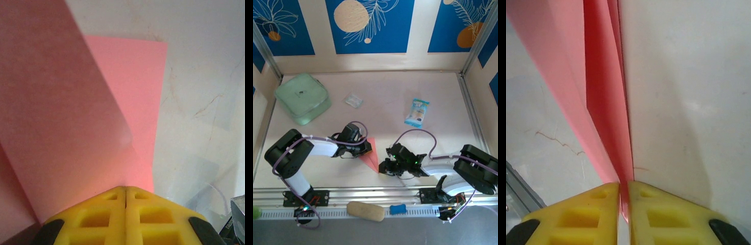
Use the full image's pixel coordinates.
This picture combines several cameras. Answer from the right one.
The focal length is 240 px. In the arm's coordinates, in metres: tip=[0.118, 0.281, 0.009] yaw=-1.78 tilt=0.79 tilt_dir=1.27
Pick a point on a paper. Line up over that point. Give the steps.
Paper: at (602, 72)
Spot straight below the gripper: (629, 191)
Gap right in the picture ≈ -0.012 m
Gap up in the picture ≈ 0.047 m
Picture right, in the arm's axes = (cos(yaw), sin(yaw)) = (cos(-1.78), sin(-1.78)) = (-0.208, -0.978)
Picture up, in the arm's axes = (-sin(yaw), cos(yaw)) = (0.978, -0.208)
Move = gap right × picture right + gap up × picture up = -0.012 × (-0.208, -0.978) + 0.047 × (0.978, -0.208) = (0.048, 0.002) m
New position = tip + move = (0.118, 0.281) + (0.048, 0.002) = (0.166, 0.283) m
Distance to move = √(0.048² + 0.002²) = 0.048 m
Lined up before the move (within 0.02 m)? 0.048 ≥ 0.02, so no
